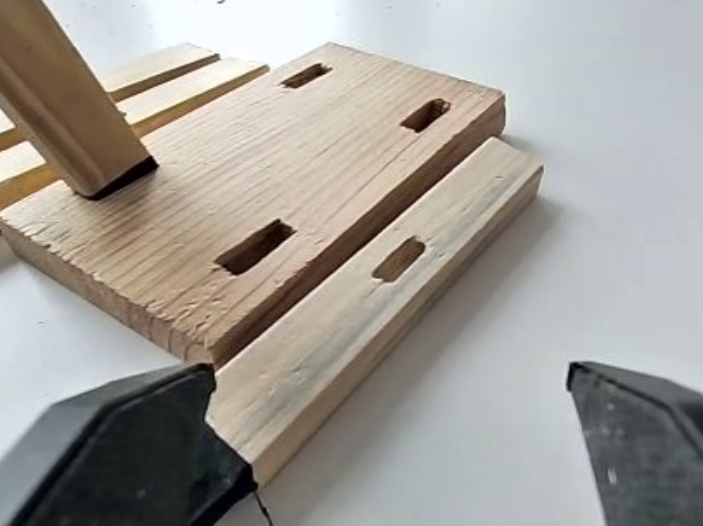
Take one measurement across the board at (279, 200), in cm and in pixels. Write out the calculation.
True size ~ 20.6 cm
Endpoints: (88, 298), (495, 90)
Apparent size = sqrt((495 - 88)**2 + (298 - 90)**2) = 457 px
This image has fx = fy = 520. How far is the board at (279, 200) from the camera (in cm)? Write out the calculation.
Distance = focal length * true size / apparent size = 520 * 20.6 / 457 = 23.4 cm
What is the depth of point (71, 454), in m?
0.062
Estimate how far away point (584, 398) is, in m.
0.095
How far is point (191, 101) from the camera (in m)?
0.283
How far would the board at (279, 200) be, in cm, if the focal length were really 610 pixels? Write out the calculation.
Distance = focal length * true size / apparent size = 610 * 20.6 / 457 = 27.5 cm
